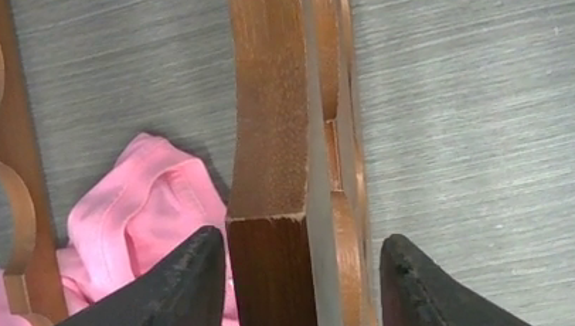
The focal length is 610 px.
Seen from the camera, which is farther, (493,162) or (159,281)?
(493,162)

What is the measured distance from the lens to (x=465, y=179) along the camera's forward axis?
368 millimetres

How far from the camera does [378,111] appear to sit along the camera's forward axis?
36.6 cm

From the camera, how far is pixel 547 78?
34.7cm

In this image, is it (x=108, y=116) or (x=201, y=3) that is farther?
(x=108, y=116)

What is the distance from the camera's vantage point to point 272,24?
0.402 feet

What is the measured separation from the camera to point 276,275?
115mm

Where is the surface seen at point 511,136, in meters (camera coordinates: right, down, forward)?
(0.133, -0.016, 0.358)

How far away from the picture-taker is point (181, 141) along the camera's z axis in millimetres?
391

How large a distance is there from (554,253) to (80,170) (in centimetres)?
30.6

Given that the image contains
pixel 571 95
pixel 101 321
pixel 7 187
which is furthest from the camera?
pixel 7 187

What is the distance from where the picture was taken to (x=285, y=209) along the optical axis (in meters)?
0.11

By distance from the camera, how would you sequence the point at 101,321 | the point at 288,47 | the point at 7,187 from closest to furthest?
1. the point at 101,321
2. the point at 288,47
3. the point at 7,187

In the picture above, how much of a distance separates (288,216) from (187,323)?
2.6 centimetres

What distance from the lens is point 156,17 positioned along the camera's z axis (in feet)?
1.22

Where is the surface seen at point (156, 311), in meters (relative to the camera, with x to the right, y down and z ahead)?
(-0.019, 0.022, 0.092)

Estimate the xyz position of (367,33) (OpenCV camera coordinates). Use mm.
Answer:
(47, -75, 355)

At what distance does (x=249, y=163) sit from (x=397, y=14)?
0.844 feet

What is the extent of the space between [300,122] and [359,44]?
0.25 metres

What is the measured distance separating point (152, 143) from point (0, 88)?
9.4 cm

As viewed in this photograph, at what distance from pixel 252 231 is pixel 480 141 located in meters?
0.28

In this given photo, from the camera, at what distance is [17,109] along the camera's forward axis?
381 millimetres

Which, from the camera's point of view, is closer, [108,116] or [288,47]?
[288,47]
